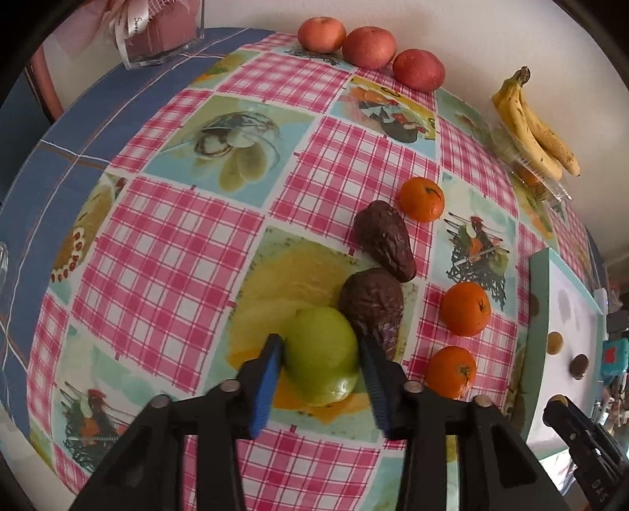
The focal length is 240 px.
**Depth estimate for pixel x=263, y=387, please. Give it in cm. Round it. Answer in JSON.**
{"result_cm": 8}

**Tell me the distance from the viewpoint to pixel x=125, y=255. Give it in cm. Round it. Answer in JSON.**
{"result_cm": 13}

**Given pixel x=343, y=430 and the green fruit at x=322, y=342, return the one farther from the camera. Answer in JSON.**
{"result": "pixel x=343, y=430"}

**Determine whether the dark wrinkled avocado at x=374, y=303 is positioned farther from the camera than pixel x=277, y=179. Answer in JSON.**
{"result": false}

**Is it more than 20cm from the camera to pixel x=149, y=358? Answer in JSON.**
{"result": false}

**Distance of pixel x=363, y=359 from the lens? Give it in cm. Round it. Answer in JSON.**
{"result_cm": 11}

